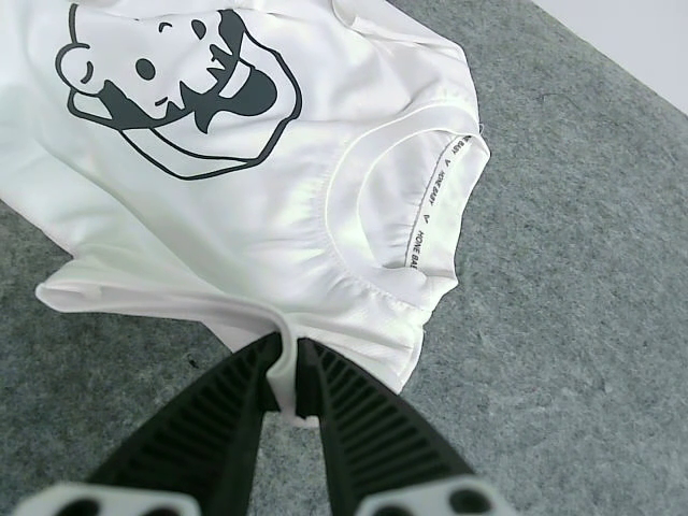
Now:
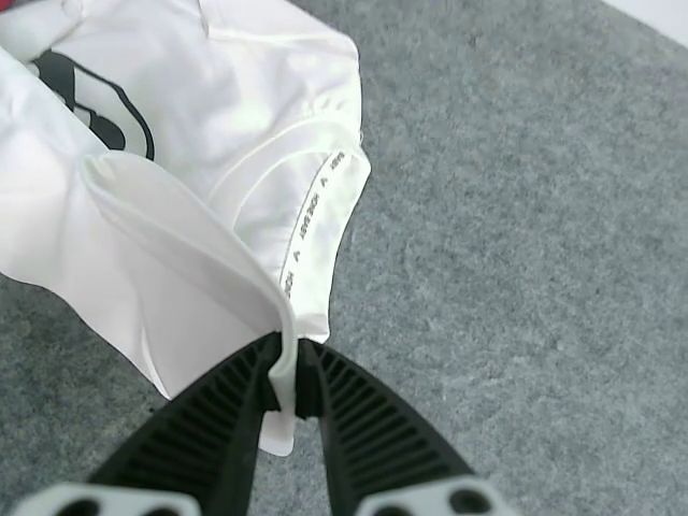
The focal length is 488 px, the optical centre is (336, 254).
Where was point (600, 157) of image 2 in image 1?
[650, 222]
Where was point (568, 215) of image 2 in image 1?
[619, 267]
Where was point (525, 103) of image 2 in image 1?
[584, 160]
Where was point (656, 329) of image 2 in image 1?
out of view
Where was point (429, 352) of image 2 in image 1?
[478, 366]
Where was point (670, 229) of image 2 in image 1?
out of view
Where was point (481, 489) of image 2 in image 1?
on the gripper
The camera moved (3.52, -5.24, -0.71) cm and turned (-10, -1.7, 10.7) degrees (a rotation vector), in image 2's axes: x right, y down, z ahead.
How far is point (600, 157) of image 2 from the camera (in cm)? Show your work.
Same point in image 1: (650, 222)
Lens distortion: small
With the camera's turn undone = (650, 222) rotated by (10, 1.7, -10.7) degrees = (663, 70)
Disparity in y = 70 - 157 = -87 px
Pixels from centre = 70 - 254 = -184 px
Depth = (focal length * move down - pixels from centre * move ahead) / disparity = (488 * (-5.24) - (-184) * (-0.71)) / (-87) = (-2557.12 - 130.64) / (-87) = -2687.76 / (-87) = 30.9 cm
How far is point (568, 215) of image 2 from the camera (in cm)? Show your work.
Same point in image 1: (619, 267)
Lens distortion: small
With the camera's turn undone = (619, 267) rotated by (10, 1.7, -10.7) degrees = (634, 125)
Disparity in y = 125 - 215 = -90 px
Pixels from centre = 125 - 254 = -129 px
Depth = (focal length * move down - pixels from centre * move ahead) / disparity = (488 * (-5.24) - (-129) * (-0.71)) / (-90) = (-2557.12 - 91.59) / (-90) = -2648.71 / (-90) = 29.4 cm
